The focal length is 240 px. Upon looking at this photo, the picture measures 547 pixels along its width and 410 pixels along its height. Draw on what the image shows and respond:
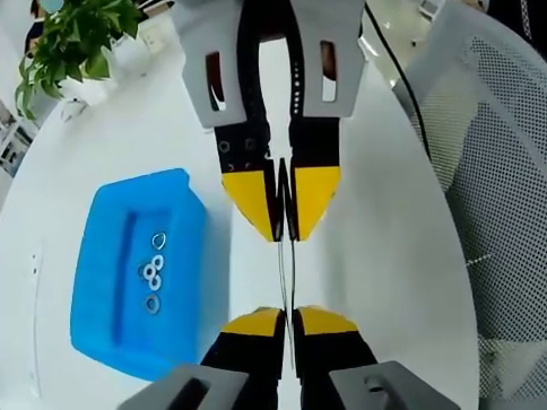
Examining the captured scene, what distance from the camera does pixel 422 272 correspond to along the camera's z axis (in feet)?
0.519

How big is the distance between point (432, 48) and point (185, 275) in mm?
349

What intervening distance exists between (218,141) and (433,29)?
28.1 centimetres

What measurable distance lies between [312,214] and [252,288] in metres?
0.098

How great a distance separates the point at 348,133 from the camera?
9.42 inches

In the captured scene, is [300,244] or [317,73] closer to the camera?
[317,73]

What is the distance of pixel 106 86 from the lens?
0.445 m

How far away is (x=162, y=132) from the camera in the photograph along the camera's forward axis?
12.09 inches

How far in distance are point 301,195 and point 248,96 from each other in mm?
52

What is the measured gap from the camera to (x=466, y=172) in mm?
197

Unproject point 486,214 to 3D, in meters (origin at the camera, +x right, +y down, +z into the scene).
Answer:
(0.212, 0.011, 0.167)

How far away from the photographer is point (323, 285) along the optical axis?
172mm

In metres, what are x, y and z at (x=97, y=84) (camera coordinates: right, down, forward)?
(-0.448, -0.298, 0.419)

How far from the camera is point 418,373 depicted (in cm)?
12.0

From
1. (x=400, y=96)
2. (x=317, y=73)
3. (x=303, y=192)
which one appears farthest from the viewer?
(x=400, y=96)

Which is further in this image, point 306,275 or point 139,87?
point 139,87

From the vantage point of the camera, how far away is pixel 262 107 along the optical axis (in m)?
0.106
